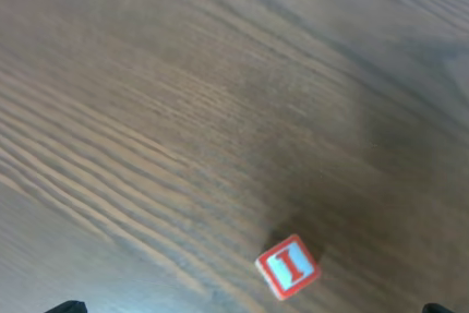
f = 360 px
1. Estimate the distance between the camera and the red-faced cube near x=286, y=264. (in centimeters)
21.9 cm.
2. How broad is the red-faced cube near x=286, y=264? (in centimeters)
3.1 cm.
